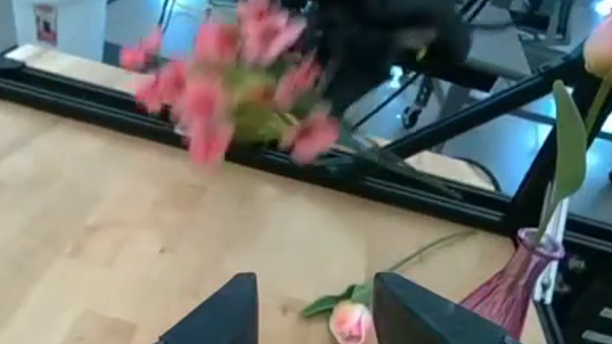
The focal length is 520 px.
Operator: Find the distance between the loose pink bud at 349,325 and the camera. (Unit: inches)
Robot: 17.9
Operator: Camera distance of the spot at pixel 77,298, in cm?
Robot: 42.4
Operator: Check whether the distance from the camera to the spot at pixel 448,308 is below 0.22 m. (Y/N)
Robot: Y.
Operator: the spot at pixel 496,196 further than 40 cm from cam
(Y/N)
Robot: Y.
